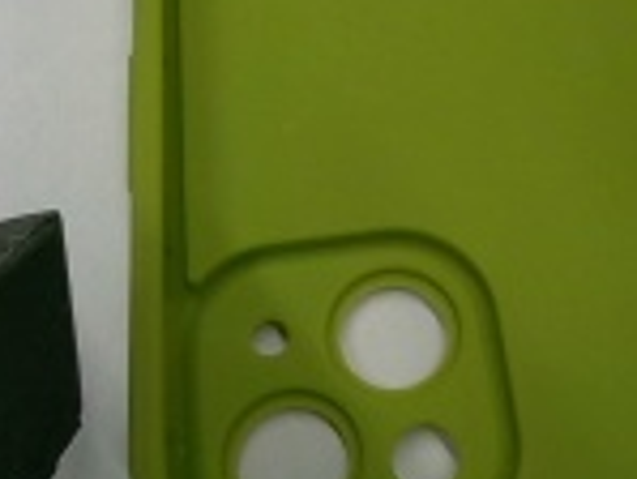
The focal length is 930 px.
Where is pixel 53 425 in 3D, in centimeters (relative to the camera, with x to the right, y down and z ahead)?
(-2.5, 1.8, 9.3)

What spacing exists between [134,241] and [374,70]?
0.126ft

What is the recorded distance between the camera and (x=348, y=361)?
109 millimetres

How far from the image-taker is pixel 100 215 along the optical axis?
0.393 ft

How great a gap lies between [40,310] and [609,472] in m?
0.061

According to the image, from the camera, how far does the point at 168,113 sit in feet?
0.395

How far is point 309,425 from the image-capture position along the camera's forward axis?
10.7 cm

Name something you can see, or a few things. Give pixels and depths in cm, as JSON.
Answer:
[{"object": "lime-green soft plastic phone case", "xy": [468, 130], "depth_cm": 11.8}]

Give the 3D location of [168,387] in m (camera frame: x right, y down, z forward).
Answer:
(-0.016, 0.016, 0.106)

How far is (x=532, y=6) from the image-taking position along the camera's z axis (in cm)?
12.5

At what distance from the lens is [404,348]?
10.9cm

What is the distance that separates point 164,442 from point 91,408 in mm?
13

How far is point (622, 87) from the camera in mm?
118

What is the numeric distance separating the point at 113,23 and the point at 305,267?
0.047 meters

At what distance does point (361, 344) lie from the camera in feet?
0.359
